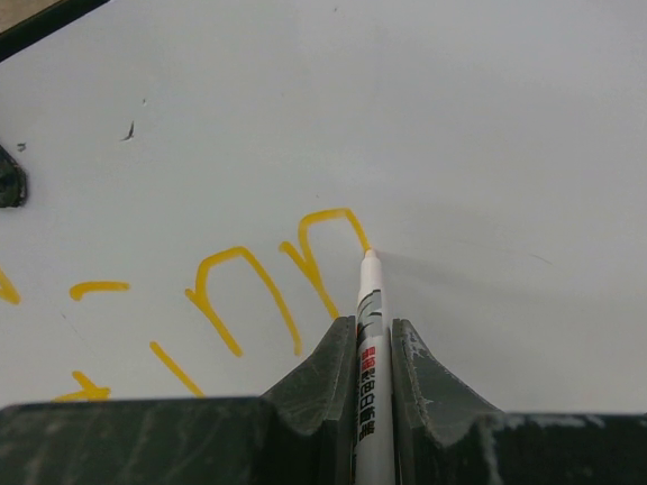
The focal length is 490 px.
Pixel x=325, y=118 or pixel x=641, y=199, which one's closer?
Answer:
Pixel x=325, y=118.
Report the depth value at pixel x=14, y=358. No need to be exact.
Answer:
7 in.
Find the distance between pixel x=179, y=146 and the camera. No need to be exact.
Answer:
6 in.
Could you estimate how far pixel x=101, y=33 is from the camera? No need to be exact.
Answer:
6 in.
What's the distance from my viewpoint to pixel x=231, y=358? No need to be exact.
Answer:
8 in.
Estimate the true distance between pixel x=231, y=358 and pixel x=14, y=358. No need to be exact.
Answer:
3 in.
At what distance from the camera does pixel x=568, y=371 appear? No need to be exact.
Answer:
9 in.
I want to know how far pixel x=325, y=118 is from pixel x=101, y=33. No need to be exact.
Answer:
3 in.
